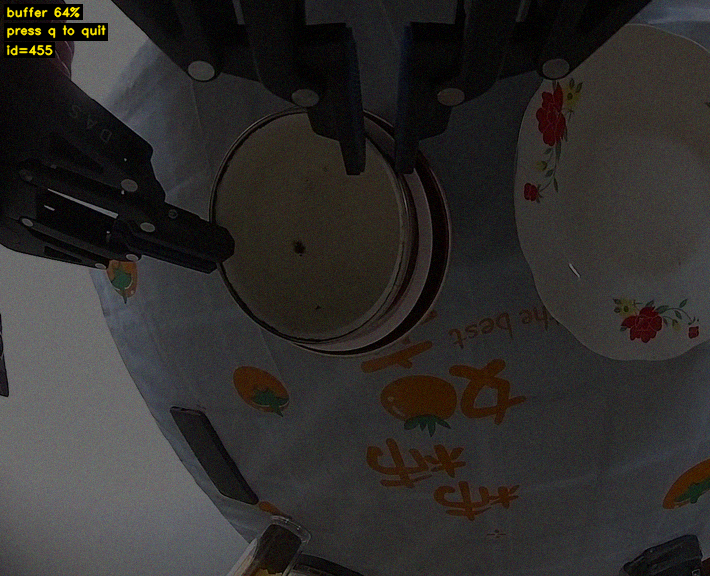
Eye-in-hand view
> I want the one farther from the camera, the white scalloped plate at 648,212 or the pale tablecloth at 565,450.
Out of the white scalloped plate at 648,212 and the pale tablecloth at 565,450, the one further from the camera is the pale tablecloth.
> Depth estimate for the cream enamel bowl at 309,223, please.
From the lens, the cream enamel bowl at 309,223 is about 186 millimeters away.
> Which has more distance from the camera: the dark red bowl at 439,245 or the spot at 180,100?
Of the spot at 180,100 and the dark red bowl at 439,245, the more remote from the camera is the spot at 180,100.
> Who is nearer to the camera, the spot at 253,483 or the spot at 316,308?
Between the spot at 253,483 and the spot at 316,308, the one more in the foreground is the spot at 316,308.
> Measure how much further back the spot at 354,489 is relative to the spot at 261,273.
In this image, the spot at 354,489 is behind the spot at 261,273 by roughly 127 millimeters.
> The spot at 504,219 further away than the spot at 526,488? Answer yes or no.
No.
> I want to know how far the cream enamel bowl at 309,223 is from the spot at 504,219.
From the cream enamel bowl at 309,223 to the spot at 504,219 it is 112 millimeters.
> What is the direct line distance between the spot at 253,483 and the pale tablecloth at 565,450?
The Euclidean distance from the spot at 253,483 to the pale tablecloth at 565,450 measures 364 millimeters.
